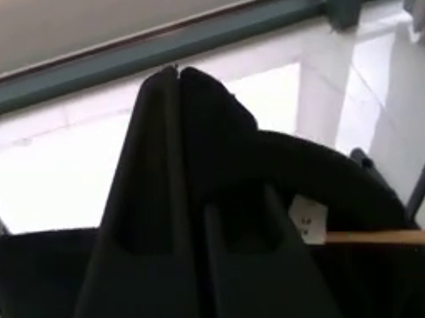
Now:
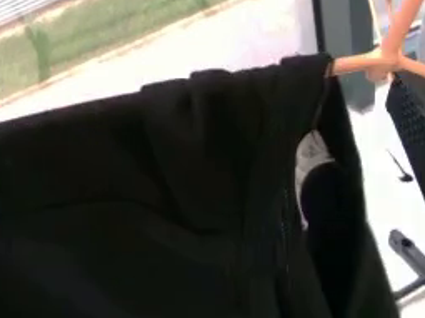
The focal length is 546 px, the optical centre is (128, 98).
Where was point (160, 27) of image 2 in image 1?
out of view
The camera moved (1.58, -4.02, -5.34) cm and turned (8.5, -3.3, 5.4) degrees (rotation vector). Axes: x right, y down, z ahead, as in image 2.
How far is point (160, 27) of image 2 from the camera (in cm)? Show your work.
Match in image 1: out of view, so can't triangulate
Depth by eye ≈ 144.1 cm
